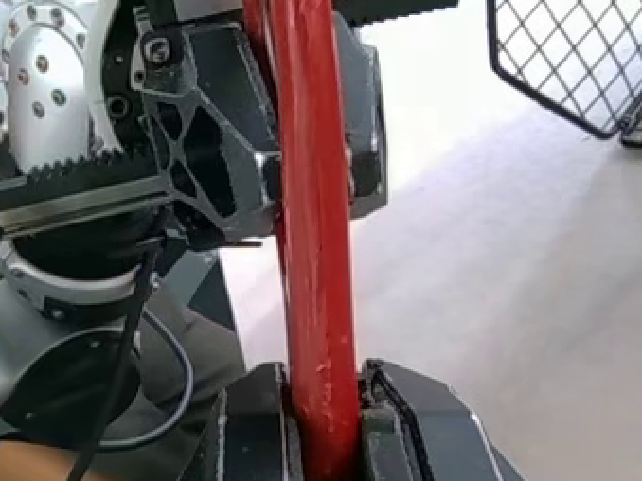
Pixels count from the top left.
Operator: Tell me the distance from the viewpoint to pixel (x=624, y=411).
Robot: 0.236m
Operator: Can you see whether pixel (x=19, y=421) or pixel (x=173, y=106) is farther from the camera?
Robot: pixel (x=19, y=421)
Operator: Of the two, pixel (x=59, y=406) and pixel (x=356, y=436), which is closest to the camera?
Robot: pixel (x=356, y=436)
